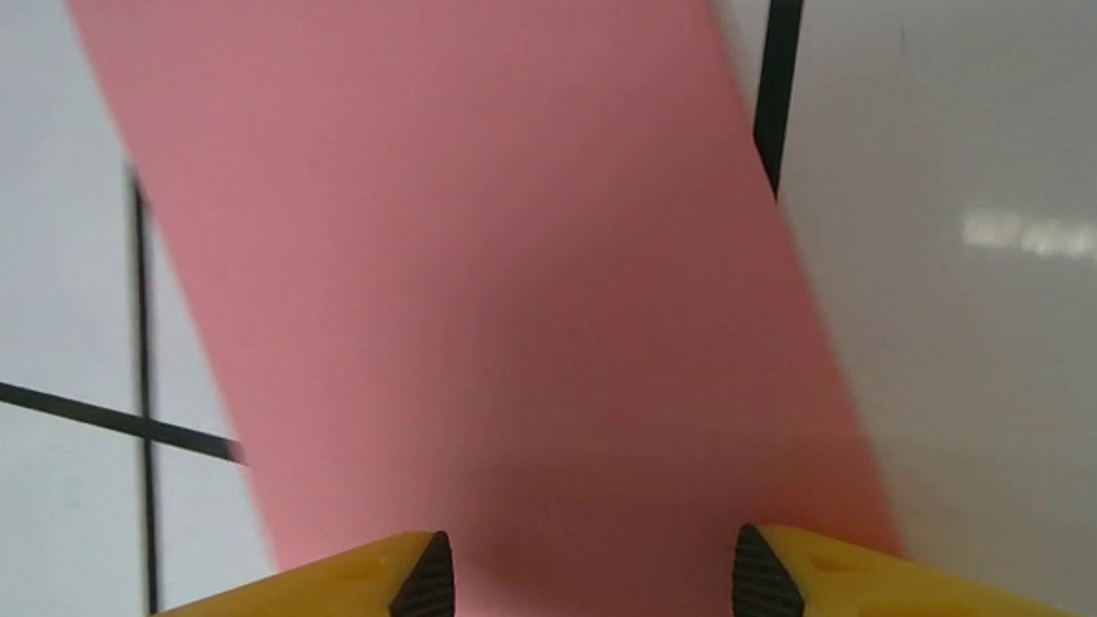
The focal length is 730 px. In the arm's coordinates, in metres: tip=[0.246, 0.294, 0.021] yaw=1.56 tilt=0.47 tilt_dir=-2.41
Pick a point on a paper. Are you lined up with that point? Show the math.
Paper: pixel (469, 216)
Spot straight below the gripper: (616, 533)
Offset right in the picture ≈ -0.020 m
Offset up in the picture ≈ 0.046 m
Picture right, in the arm's axes = (cos(yaw), sin(yaw)) = (cos(1.56), sin(1.56)) = (0.011, 1.000)
Picture up, in the arm's axes = (-sin(yaw), cos(yaw)) = (-1.000, 0.011)
Move = offset right · picture right + offset up · picture up = -0.020 · (0.011, 1.000) + 0.046 · (-1.000, 0.011) = (-0.046, -0.019) m
New position = tip + move = (0.246, 0.294) + (-0.046, -0.019) = (0.200, 0.275) m
Distance to move = √((-0.046)² + (-0.019)²) = 0.050 m
Lined up (within 0.02 m)? 0.050 ≥ 0.02, so no
